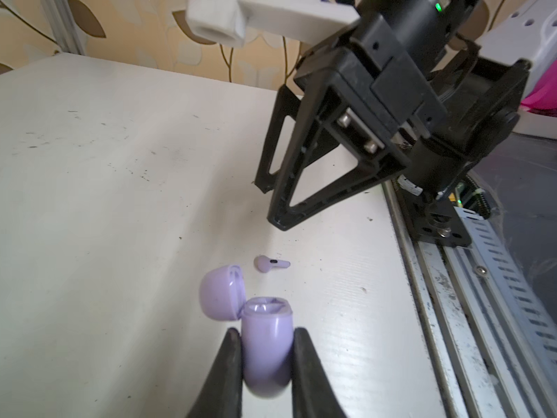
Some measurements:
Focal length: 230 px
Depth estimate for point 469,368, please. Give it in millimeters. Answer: Around 200 mm.
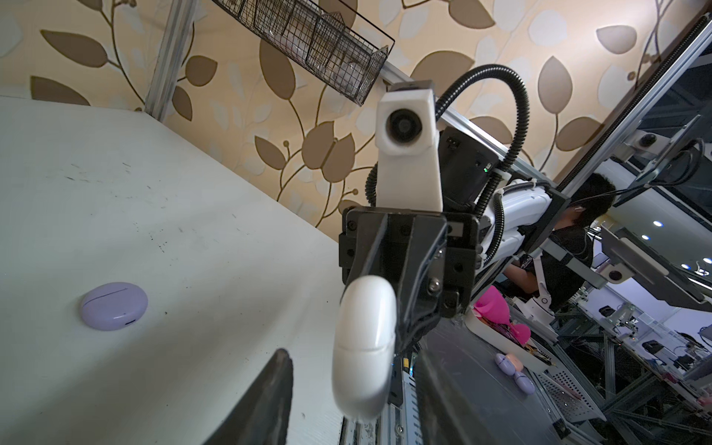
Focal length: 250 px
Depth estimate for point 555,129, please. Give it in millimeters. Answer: Around 600 mm.
